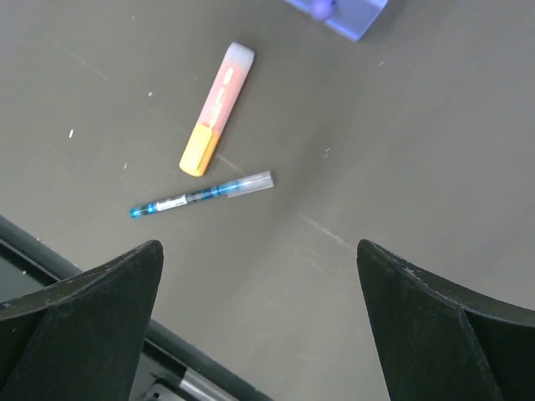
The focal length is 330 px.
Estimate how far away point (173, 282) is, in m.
0.33
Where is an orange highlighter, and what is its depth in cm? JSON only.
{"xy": [238, 58], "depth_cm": 27.3}
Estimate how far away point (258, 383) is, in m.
0.34
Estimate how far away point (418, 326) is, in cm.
9.1
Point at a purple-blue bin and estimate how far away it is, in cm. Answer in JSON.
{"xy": [349, 17], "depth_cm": 23.7}
